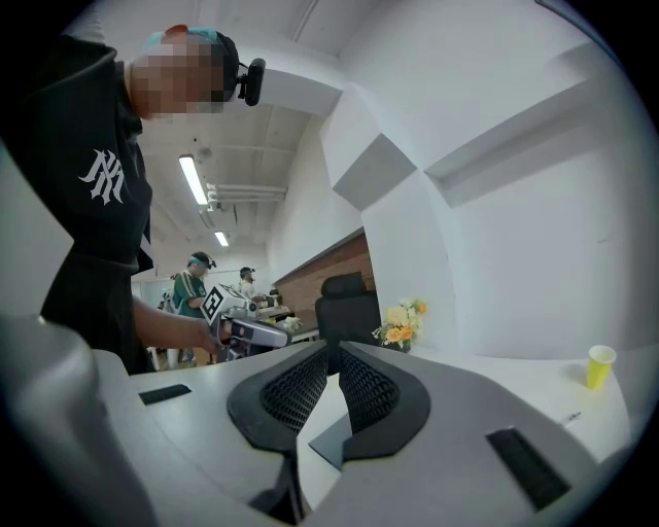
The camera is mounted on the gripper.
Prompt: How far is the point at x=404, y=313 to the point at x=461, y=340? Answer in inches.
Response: About 10.7 in

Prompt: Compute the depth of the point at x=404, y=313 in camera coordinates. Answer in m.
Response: About 0.435 m

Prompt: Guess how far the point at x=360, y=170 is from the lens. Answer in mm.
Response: About 646 mm

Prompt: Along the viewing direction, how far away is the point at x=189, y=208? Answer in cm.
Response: About 279.1 cm

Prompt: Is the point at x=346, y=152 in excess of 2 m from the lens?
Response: No

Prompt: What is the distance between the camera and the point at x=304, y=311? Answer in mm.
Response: About 2372 mm

